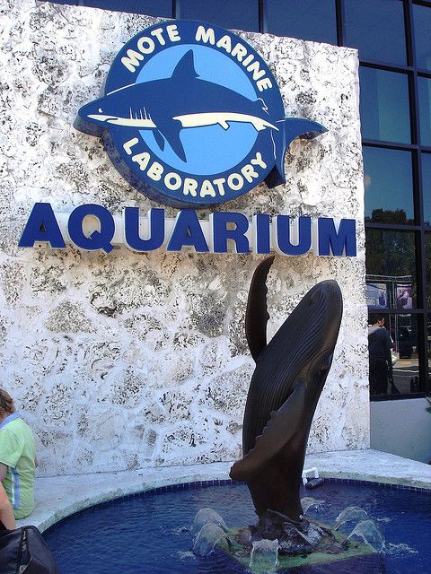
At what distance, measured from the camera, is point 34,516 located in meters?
4.32

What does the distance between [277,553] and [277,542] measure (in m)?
0.06

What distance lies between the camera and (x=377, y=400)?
7.59 metres

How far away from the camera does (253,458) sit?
309 centimetres

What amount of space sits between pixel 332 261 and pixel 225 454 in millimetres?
2273

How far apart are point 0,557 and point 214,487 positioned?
3.03 metres

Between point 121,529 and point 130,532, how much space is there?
87mm

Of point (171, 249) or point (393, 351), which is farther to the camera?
point (393, 351)

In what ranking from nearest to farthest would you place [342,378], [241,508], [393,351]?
1. [241,508]
2. [342,378]
3. [393,351]

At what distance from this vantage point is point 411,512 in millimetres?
4633

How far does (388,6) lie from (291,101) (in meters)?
2.84

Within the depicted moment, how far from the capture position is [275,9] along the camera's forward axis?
25.3 feet

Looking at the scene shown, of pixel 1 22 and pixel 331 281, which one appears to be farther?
pixel 1 22

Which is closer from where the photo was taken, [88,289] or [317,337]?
[317,337]

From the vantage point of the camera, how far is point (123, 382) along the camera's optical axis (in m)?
5.93

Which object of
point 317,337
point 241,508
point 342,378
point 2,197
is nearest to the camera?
point 317,337

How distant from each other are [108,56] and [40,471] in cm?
387

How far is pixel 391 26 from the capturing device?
27.6 feet

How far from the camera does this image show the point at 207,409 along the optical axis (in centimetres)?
621

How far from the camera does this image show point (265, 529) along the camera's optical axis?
3717mm

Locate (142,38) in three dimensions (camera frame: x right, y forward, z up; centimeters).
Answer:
(-69, 603, 234)

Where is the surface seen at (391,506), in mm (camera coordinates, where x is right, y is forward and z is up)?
(1320, 4809, -1642)

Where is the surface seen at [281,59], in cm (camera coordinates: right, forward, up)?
(69, 673, 238)
